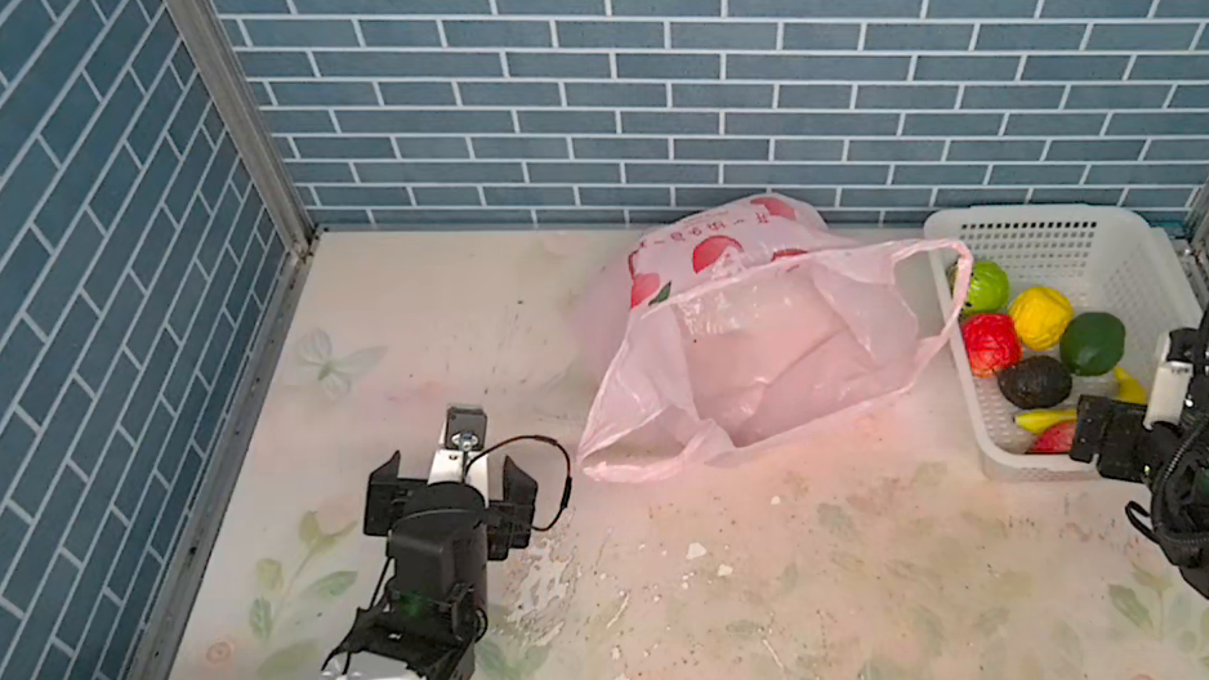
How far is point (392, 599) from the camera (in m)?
0.683
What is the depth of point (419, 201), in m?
1.252
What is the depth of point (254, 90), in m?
1.114
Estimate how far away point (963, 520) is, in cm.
97.7
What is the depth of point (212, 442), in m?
1.086
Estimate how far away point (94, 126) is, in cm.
87.3
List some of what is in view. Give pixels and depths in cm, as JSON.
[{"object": "dark green lime", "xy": [1092, 343], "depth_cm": 106.8}, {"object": "dark avocado", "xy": [1035, 383], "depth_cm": 102.0}, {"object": "white perforated plastic basket", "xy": [1107, 260], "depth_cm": 116.1}, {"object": "red apple", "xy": [990, 341], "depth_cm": 103.8}, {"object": "pink plastic bag", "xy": [745, 326], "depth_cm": 113.3}, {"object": "yellow banana", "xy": [1025, 421], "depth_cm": 101.7}]
